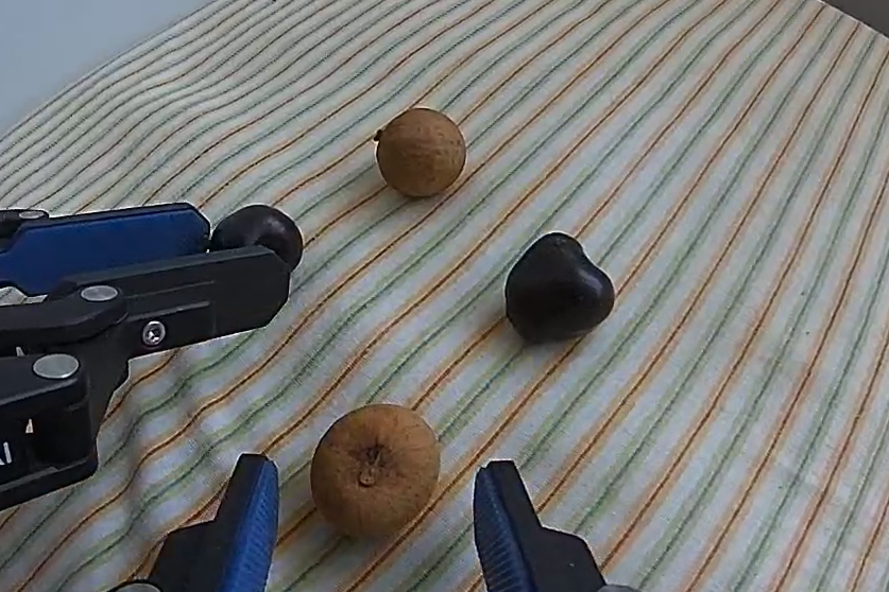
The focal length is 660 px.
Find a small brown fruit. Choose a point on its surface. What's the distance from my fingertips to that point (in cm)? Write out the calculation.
Where the fingertips would meet: pixel (372, 497), depth ≈ 12.9 cm
Small brown fruit: pixel (377, 457), depth ≈ 12.0 cm
Ahead = object depth - fingertip depth = 12.0 - 12.9 = -0.9 cm
Right of the fingertips ≈ 0.1 cm
Down from the fingertips ≈ -1.0 cm
Straight-line distance = √(ahead² + right² + down²) = √((-0.9)² + 0.1² + (-1.0)²) = 1.3 cm
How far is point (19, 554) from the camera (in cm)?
13.3
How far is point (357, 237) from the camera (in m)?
0.176
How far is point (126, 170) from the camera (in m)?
0.205
